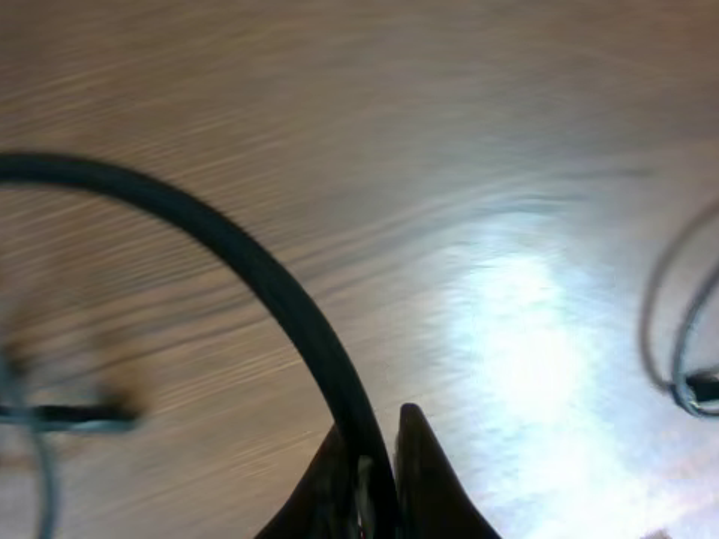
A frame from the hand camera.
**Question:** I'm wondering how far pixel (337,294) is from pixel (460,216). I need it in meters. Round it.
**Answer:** 0.06 meters

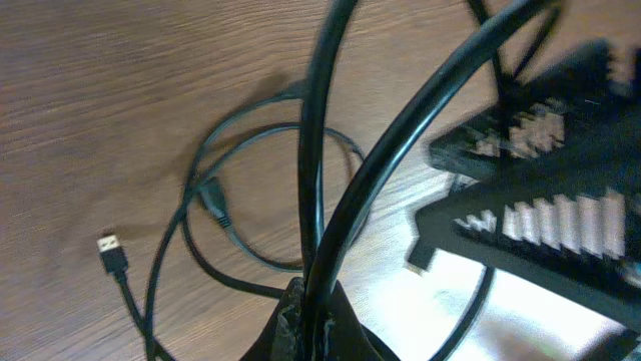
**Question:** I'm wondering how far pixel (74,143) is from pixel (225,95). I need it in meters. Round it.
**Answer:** 0.12 meters

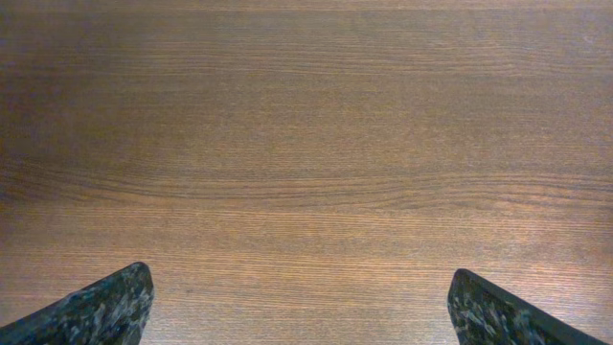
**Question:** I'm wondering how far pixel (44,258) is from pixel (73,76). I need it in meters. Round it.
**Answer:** 0.23 meters

